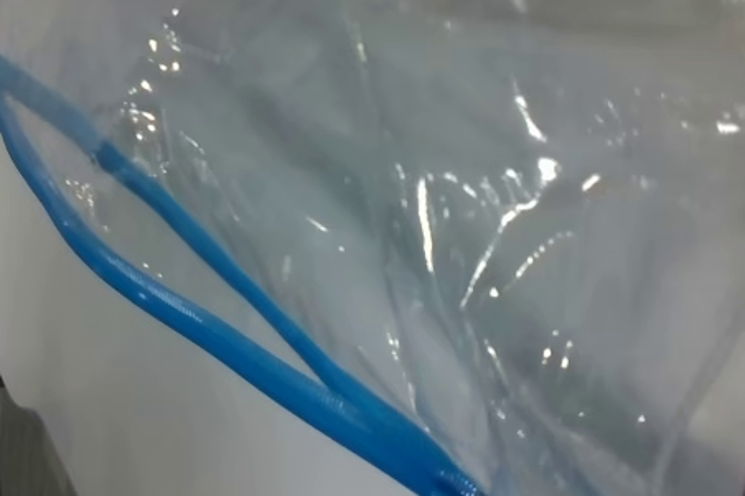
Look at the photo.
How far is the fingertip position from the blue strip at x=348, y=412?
7.5cm
